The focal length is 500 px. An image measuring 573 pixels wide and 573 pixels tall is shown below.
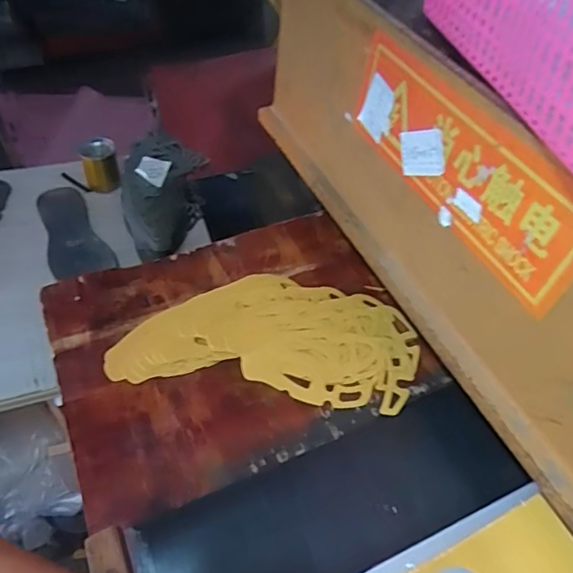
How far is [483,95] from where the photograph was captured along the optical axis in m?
0.47

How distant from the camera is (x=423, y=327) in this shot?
24.55 inches

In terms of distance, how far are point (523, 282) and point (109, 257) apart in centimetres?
70.8

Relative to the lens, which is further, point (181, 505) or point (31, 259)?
point (31, 259)

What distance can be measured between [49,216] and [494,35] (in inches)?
32.98

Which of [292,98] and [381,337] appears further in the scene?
[292,98]

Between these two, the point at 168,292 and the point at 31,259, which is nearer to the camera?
the point at 168,292

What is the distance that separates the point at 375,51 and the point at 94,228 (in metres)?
0.64

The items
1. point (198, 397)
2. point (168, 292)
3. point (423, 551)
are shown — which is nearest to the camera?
point (423, 551)

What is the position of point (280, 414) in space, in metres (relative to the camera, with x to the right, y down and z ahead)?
(-0.008, 0.160, 0.623)

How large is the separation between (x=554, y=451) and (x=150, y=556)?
42.7 centimetres

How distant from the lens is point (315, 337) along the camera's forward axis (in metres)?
0.67

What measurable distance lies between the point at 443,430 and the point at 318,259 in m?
0.32

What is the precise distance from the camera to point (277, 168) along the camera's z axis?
38.17 inches

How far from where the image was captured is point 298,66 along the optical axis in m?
0.72

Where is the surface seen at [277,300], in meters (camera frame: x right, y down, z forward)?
(-0.012, 0.021, 0.707)

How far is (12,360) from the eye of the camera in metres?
0.79

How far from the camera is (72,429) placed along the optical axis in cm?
59.7

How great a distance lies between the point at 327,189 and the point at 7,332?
0.58 meters

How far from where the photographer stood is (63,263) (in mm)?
926

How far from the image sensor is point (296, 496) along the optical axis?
559 mm

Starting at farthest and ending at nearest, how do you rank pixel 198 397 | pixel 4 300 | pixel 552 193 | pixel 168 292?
pixel 4 300, pixel 168 292, pixel 198 397, pixel 552 193

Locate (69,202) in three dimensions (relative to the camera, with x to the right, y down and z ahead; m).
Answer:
(-0.439, -0.170, 1.008)
